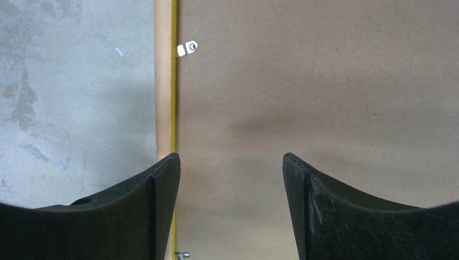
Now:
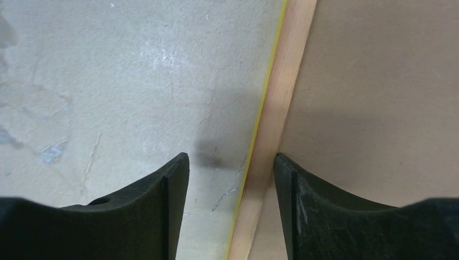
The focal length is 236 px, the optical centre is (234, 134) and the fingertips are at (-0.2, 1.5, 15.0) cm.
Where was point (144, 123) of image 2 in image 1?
[108, 144]
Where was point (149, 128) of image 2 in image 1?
[111, 147]
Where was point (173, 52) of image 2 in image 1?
[115, 99]
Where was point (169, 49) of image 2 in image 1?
[112, 97]
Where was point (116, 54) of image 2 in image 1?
[86, 102]
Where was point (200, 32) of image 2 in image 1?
[127, 85]
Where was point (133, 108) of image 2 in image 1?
[100, 134]
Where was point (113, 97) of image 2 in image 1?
[88, 128]
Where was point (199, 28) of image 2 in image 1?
[126, 83]
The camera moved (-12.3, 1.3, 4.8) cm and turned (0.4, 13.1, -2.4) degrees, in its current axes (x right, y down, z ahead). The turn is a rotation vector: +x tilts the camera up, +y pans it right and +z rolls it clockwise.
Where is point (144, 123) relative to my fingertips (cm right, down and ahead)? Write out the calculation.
In image 1: (108, 144)
Lens distortion: small
Corrected for the turn = (108, 144) rotated by (-0.4, -13.1, 2.4) degrees = (27, 140)
Parallax in x = 27 - 144 = -117 px
Pixels from centre = 27 - 234 = -207 px
Depth = (focal length * move right - pixels from centre * move ahead) / parallax = (236 * (-12.3) - (-207) * 4.8) / (-117) = (-2902.8 - (-993.6)) / (-117) = -1909.2 / (-117) = 16.3 cm
Right of the camera = (x - centre x) * depth / focal length = (144 - 234) * 16.3 / 236 = -6.2 cm
Down from the camera = (y - centre y) * depth / focal length = (123 - 134) * 16.3 / 236 = -0.8 cm
Offset = (right, down, depth) - fingertips = (-6.2, -0.8, 16.3) - (-0.2, 1.5, 15.0) = (-6.0, -2.3, 1.3) cm
Would the fingertips close on that exact spot? no
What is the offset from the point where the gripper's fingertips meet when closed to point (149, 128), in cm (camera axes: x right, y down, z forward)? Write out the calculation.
In image 1: (111, 147)
Lens distortion: small
Corrected for the turn = (111, 147) rotated by (-0.4, -13.1, 2.4) degrees = (31, 144)
Parallax in x = 31 - 149 = -118 px
Pixels from centre = 31 - 234 = -203 px
Depth = (focal length * move right - pixels from centre * move ahead) / parallax = (236 * (-12.3) - (-203) * 4.8) / (-118) = (-2902.8 - (-974.4)) / (-118) = -1928.4 / (-118) = 16.3 cm
Right of the camera = (x - centre x) * depth / focal length = (149 - 234) * 16.3 / 236 = -5.9 cm
Down from the camera = (y - centre y) * depth / focal length = (128 - 134) * 16.3 / 236 = -0.4 cm
Offset = (right, down, depth) - fingertips = (-5.9, -0.4, 16.3) - (-0.2, 1.5, 15.0) = (-5.7, -1.9, 1.3) cm
Would the fingertips close on that exact spot? no
